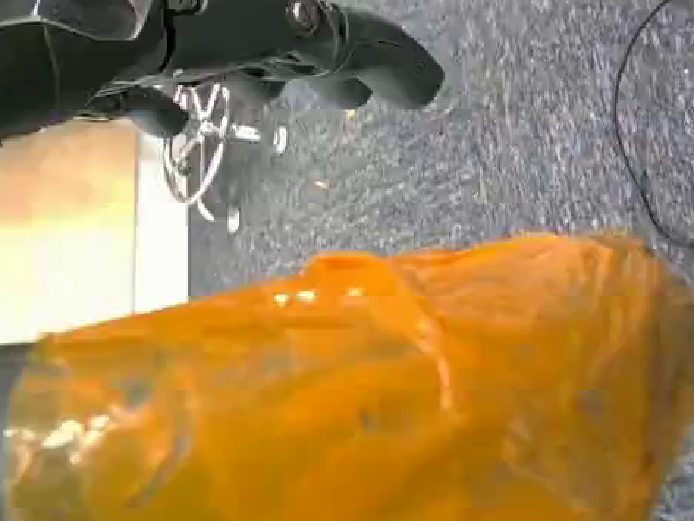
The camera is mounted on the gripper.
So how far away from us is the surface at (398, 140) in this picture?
The camera is 81.5 cm from the surface at (398, 140).
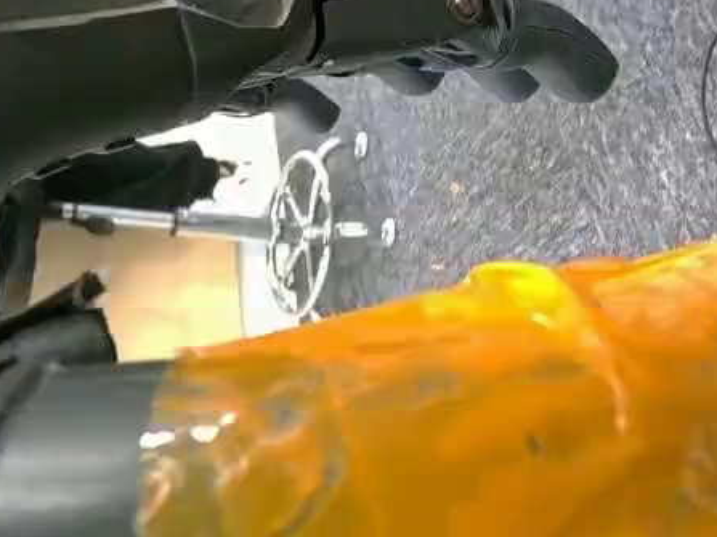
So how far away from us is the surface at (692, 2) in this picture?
The camera is 62.0 cm from the surface at (692, 2).
